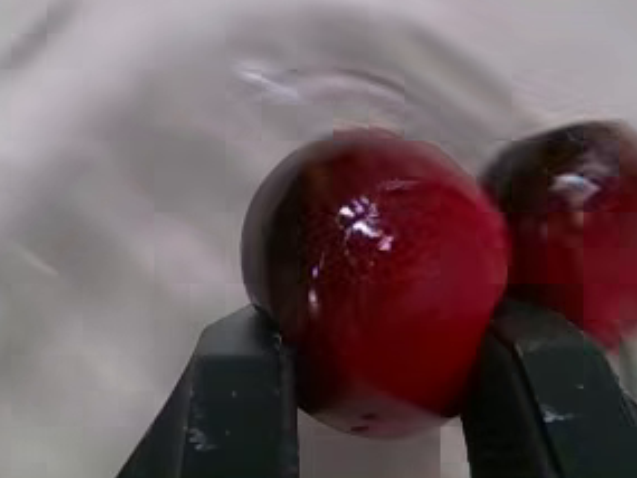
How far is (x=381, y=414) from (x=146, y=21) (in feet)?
0.234

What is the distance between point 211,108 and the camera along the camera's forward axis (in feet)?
0.415

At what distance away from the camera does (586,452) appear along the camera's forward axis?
66 mm

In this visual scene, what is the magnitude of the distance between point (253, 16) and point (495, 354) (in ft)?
0.229

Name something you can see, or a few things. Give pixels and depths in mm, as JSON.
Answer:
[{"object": "gripped cherry", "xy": [378, 273], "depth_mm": 79}]

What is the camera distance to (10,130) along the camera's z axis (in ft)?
0.400

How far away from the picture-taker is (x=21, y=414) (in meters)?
0.118

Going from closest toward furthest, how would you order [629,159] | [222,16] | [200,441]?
[200,441] → [629,159] → [222,16]

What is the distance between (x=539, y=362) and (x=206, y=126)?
0.067m

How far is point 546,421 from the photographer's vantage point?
0.069 m

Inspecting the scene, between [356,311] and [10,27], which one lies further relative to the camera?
[10,27]

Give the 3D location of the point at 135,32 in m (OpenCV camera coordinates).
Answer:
(-0.026, -0.030, 0.126)

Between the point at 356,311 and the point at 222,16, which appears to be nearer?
the point at 356,311

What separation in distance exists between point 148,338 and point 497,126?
60 mm

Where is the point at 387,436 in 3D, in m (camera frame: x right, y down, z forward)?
(0.007, 0.020, 0.088)

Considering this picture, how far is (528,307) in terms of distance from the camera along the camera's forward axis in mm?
89

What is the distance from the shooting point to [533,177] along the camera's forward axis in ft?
0.319

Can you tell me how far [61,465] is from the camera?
0.389 feet
